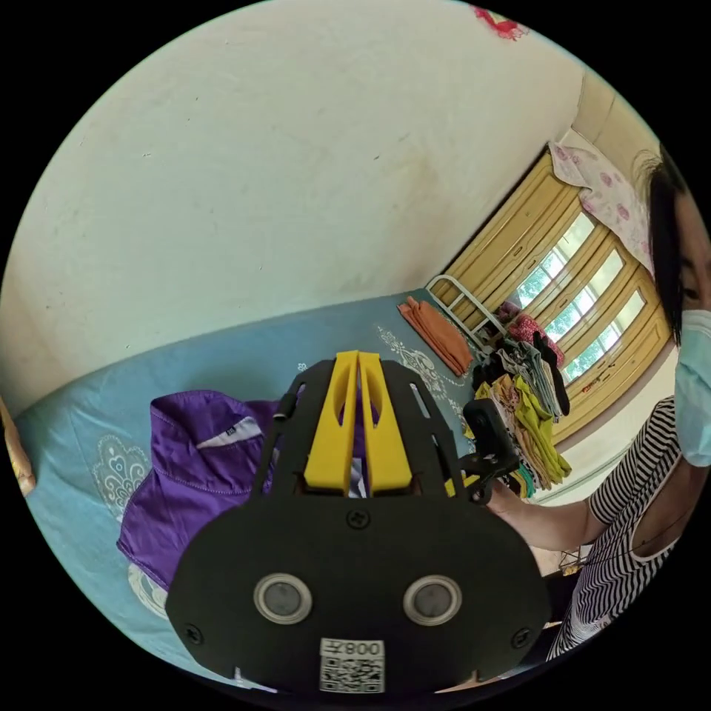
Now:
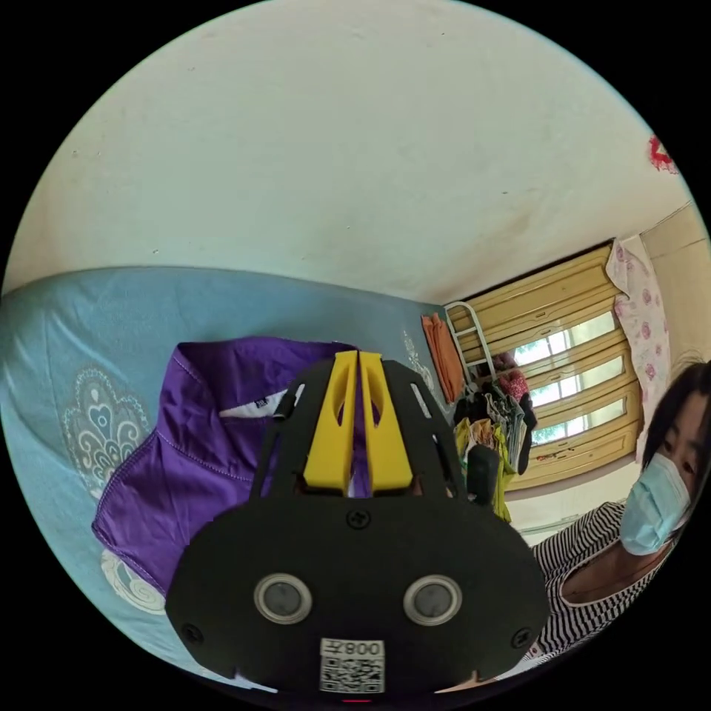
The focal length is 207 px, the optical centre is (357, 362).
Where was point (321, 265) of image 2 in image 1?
[259, 304]
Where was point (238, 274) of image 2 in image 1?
[193, 340]
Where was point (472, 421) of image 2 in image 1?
[491, 383]
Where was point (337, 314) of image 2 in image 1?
[291, 338]
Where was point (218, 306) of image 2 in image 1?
[182, 369]
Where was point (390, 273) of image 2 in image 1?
[333, 282]
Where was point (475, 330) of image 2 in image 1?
[464, 296]
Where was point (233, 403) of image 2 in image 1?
[208, 435]
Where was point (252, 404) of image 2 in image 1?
[224, 434]
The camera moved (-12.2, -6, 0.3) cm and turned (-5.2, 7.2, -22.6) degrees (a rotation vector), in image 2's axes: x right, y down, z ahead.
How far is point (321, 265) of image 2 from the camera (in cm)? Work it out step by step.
Same point in image 1: (259, 304)
Lens distortion: too large to triangulate
Estimated depth ≈ 36.6 cm
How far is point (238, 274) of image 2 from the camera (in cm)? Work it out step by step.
Same point in image 1: (193, 340)
Lens distortion: too large to triangulate
Estimated depth ≈ 26.6 cm
